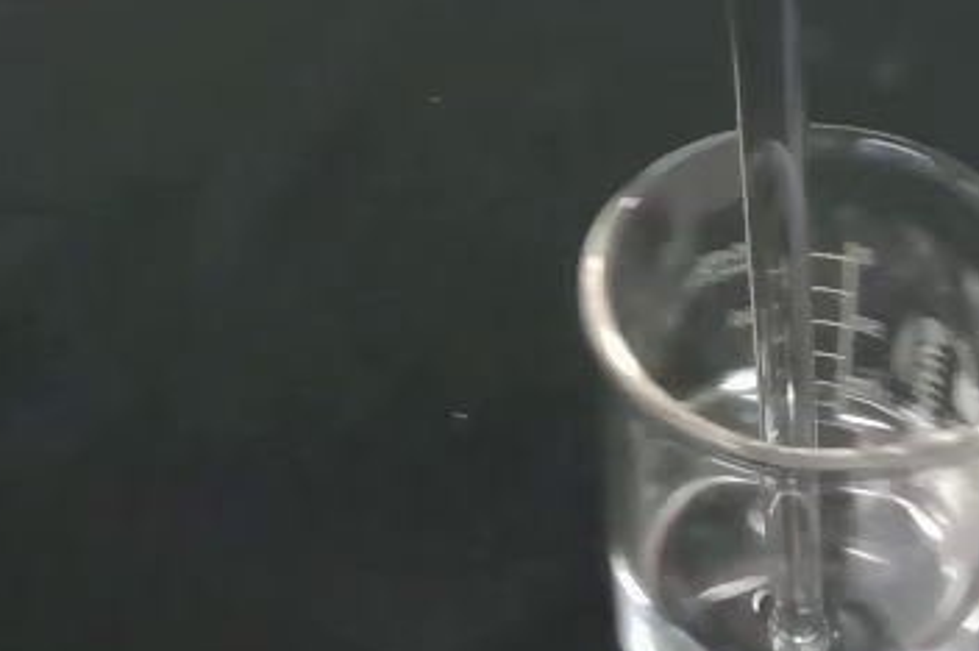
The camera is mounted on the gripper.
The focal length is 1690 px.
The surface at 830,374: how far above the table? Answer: Relative to the table, the height of the surface at 830,374 is 1.6 inches.
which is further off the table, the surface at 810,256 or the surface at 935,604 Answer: Of the surface at 810,256 and the surface at 935,604, the surface at 810,256 is higher.
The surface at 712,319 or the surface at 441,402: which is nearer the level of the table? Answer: The one that's lower is the surface at 441,402.
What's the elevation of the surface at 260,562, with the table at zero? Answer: The surface at 260,562 is 0.0 inches above the table.
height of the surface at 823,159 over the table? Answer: Relative to the table, the height of the surface at 823,159 is 3.6 inches.
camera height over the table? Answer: The lens's height over the table is 11.3 inches.
